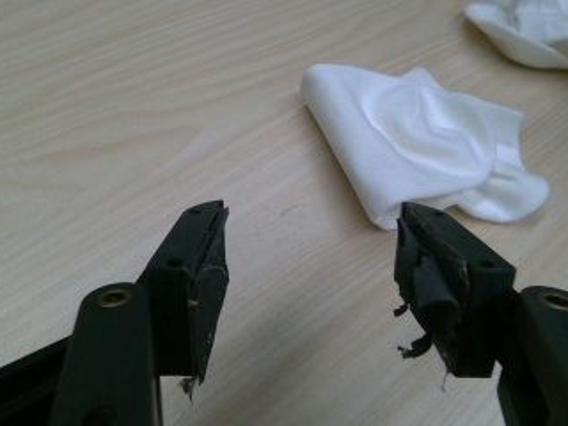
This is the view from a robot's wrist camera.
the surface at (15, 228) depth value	14 centimeters.
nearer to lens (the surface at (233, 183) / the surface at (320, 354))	The surface at (320, 354).
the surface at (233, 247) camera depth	15 centimeters.
